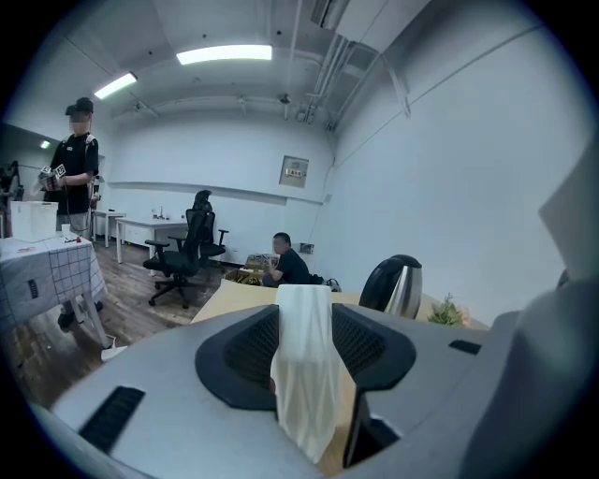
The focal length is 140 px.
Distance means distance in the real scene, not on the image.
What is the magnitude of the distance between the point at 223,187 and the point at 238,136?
1017mm

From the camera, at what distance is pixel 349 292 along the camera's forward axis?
4.665 ft

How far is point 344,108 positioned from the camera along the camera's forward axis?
1768mm

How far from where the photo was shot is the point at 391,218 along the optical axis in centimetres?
98.5

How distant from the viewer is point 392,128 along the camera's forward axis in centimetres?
96.6

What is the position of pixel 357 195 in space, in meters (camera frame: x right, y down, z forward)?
(0.643, -0.466, 1.534)

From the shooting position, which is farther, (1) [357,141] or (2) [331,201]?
(2) [331,201]

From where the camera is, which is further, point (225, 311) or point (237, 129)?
point (237, 129)

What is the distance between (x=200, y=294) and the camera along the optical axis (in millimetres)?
1407

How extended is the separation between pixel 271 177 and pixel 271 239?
1108 millimetres

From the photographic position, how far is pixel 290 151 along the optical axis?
2.35 m

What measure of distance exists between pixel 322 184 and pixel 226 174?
1.75 metres

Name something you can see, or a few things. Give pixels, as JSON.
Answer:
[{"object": "green tuft", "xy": [447, 312]}]

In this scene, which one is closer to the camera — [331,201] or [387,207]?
[387,207]

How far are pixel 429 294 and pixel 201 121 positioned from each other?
4.00 metres

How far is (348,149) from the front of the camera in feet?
6.13

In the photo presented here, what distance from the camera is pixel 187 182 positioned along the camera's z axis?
213.0 centimetres

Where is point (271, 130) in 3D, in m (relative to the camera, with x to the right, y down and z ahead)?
(-0.561, -1.957, 2.252)
